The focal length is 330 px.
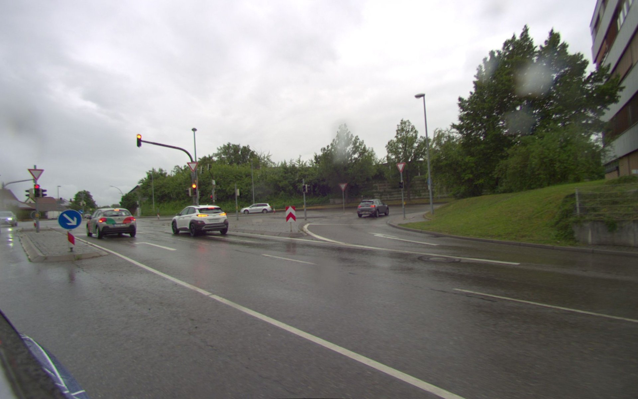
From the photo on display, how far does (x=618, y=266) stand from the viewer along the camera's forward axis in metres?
9.64

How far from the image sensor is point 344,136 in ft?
175

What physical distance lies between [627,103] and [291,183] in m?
43.8

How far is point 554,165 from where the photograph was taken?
15.9 metres

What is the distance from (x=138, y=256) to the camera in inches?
402

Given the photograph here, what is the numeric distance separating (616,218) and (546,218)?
2.32m

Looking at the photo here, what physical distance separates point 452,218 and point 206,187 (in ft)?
160

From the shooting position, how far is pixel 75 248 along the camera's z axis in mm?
11815

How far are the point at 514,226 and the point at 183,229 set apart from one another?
15315mm

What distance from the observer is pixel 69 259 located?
30.7 ft

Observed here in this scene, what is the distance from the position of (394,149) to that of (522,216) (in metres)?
41.0

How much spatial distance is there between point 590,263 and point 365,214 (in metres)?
17.6

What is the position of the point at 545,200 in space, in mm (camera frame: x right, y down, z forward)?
(9233, 70, 13239)

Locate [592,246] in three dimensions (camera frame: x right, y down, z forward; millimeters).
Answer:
(8408, 1425, 10020)

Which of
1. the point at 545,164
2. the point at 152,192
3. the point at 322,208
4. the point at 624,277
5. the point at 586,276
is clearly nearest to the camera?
the point at 624,277

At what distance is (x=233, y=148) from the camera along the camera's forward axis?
231 ft

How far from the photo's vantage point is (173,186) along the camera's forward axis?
200 feet

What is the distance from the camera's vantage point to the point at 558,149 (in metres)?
16.0

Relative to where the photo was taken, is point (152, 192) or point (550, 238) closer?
point (550, 238)

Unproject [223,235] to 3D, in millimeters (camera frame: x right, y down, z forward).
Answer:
(-4850, 1920, 17708)

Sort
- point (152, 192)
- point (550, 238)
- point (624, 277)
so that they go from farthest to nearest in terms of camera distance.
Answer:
point (152, 192)
point (550, 238)
point (624, 277)

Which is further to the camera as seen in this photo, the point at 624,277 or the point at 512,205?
the point at 512,205

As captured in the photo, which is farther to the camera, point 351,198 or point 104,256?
point 351,198
